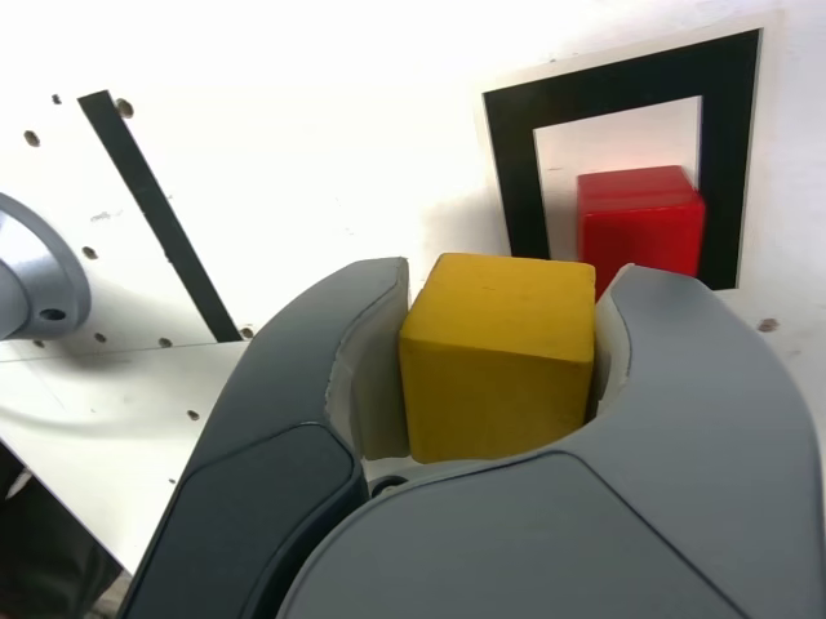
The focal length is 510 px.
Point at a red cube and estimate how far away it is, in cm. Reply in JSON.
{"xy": [640, 218], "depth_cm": 17.7}
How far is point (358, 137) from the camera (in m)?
0.224
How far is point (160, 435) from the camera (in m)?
0.390
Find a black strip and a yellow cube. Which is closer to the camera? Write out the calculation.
Black strip: pixel (110, 128), depth ≈ 24.8 cm
Yellow cube: pixel (497, 332), depth ≈ 10.5 cm
Comparison: 10.5 < 24.8
Answer: yellow cube
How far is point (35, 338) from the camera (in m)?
0.331
